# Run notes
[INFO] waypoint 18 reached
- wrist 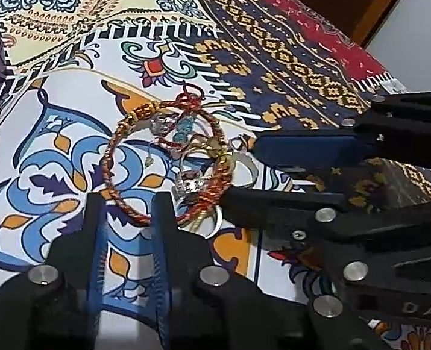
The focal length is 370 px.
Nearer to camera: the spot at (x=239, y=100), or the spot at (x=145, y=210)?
The spot at (x=145, y=210).
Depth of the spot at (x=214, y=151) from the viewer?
0.18 metres.
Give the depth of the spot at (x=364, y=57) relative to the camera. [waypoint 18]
0.35 metres.
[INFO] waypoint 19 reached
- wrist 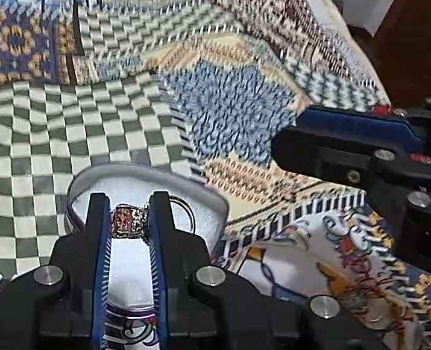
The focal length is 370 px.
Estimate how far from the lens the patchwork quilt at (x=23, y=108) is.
0.26 metres.
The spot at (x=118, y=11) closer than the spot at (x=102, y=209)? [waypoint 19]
No.
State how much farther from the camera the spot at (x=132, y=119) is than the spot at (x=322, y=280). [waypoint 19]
0.06 metres.
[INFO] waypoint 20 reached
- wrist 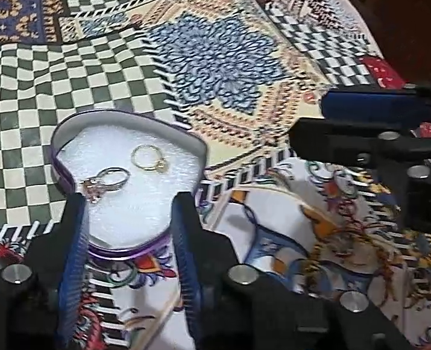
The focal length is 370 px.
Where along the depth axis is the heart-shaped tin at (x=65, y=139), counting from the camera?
0.22 metres.
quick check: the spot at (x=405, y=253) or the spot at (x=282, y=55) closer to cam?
The spot at (x=405, y=253).
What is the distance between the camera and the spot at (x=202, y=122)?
0.29 metres.
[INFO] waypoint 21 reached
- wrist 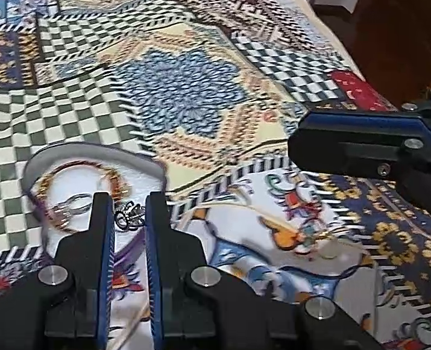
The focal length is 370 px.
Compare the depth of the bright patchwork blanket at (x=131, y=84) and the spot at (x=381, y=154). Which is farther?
The bright patchwork blanket at (x=131, y=84).
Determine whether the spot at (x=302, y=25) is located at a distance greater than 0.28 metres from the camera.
Yes.
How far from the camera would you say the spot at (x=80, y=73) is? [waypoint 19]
0.34 metres.
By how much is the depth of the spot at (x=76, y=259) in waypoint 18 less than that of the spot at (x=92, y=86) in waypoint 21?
0.25 metres.
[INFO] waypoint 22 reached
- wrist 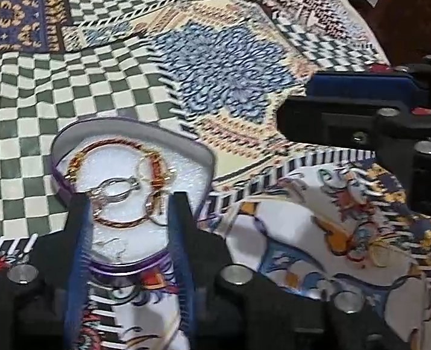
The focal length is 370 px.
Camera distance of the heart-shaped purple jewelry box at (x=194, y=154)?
0.23 metres.
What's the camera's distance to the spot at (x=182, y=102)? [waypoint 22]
0.28 metres.
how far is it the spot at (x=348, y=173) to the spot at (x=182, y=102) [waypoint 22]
0.14 metres.
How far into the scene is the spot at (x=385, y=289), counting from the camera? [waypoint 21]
0.22 metres.
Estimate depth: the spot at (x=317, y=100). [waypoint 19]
0.40 metres.
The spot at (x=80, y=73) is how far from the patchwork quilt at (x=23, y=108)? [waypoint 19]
0.09 metres.
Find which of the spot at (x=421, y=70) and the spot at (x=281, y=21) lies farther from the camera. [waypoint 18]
The spot at (x=421, y=70).
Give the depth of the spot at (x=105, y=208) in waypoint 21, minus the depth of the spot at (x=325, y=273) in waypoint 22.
-0.09 metres.
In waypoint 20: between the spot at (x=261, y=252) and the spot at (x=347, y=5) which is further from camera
The spot at (x=347, y=5).
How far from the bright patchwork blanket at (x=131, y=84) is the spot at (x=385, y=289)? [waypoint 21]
0.28 metres.
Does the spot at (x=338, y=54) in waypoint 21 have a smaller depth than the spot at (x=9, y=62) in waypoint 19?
No.
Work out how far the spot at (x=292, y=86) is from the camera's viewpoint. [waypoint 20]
0.31 metres.
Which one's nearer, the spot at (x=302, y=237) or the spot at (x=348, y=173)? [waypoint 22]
The spot at (x=302, y=237).
